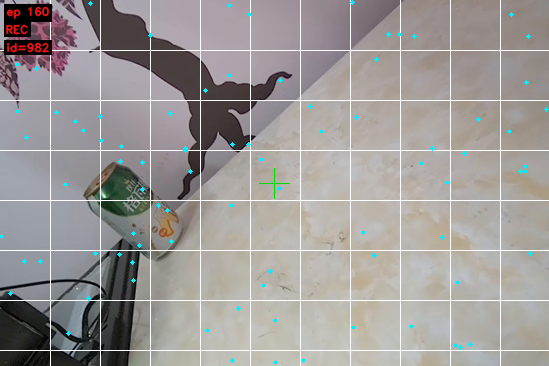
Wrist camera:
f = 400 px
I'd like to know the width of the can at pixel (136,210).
0.063 m
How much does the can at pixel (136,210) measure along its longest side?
0.118 m
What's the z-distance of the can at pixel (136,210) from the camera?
0.466 m
